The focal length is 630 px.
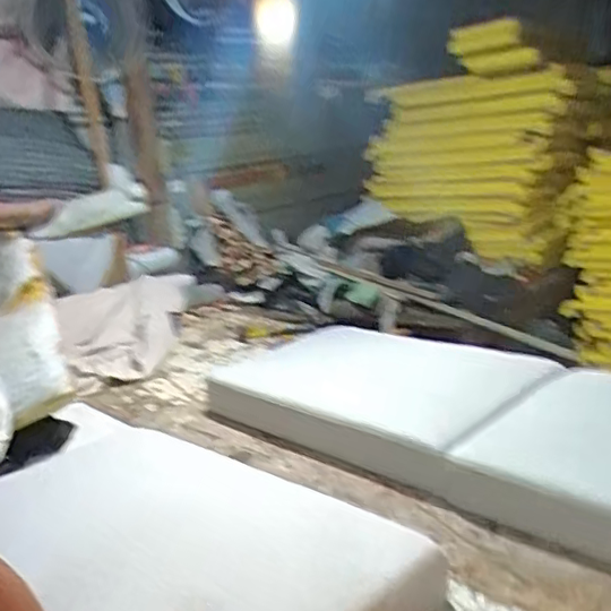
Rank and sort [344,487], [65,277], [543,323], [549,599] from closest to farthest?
[549,599], [344,487], [65,277], [543,323]

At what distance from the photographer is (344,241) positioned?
2.90 metres

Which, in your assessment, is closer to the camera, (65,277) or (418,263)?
(65,277)

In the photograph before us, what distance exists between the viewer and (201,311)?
2.53 metres

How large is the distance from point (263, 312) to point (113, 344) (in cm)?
66.3

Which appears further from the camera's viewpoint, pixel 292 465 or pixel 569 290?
pixel 569 290

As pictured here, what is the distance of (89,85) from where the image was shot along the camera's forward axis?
2578 mm

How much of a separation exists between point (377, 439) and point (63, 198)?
5.312ft

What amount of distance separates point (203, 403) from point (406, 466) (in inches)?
26.77

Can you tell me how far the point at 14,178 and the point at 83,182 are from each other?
24.3cm

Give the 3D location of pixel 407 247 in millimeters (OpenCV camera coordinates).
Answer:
(460, -262, 2823)

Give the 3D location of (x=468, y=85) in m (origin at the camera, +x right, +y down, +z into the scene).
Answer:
(0.697, -0.938, 2.677)

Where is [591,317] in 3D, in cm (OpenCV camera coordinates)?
(113.4, 4.7, 249.5)

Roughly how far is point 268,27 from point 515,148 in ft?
3.80

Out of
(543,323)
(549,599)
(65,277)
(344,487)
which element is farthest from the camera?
(543,323)

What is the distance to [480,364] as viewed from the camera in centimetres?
166.6

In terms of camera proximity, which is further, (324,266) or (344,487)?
(324,266)

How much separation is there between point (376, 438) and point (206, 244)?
1.80m

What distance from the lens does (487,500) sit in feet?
3.39

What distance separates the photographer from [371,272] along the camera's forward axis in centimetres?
273.0

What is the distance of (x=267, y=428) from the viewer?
148.3cm

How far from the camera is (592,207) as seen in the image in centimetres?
245.8

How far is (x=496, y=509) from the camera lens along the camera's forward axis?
3.351 ft
